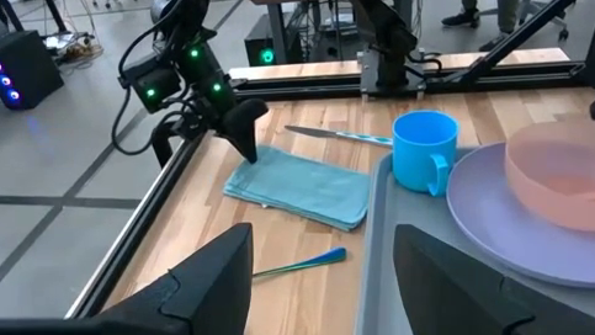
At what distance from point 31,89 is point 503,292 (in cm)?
387.1

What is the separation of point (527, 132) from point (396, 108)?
0.269 meters

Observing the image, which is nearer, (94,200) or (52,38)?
(94,200)

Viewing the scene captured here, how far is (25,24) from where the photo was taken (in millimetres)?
4320

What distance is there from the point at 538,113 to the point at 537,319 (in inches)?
29.12

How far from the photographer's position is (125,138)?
2.617 m

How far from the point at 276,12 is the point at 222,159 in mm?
1380

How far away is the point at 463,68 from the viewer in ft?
2.651

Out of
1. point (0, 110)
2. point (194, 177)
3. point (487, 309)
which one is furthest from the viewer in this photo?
point (0, 110)

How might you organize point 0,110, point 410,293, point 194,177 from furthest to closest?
point 0,110
point 194,177
point 410,293

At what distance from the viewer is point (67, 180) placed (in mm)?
2289

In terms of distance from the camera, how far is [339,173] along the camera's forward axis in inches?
24.90

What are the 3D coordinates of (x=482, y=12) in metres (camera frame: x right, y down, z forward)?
(1.512, -1.264, 3.284)

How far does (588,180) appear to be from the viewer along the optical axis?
537 millimetres

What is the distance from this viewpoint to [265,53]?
2.221 metres

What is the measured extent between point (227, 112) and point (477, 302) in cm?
57.6

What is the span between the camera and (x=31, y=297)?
1632 mm

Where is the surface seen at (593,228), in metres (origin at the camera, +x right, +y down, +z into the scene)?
(0.333, 0.069, 0.446)

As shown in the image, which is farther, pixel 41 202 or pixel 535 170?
pixel 41 202

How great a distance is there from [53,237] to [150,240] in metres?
1.670

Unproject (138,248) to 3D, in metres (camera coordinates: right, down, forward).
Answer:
(-0.227, 0.116, 0.565)

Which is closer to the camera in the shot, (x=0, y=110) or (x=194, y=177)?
(x=194, y=177)

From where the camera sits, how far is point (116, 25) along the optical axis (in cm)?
463.0
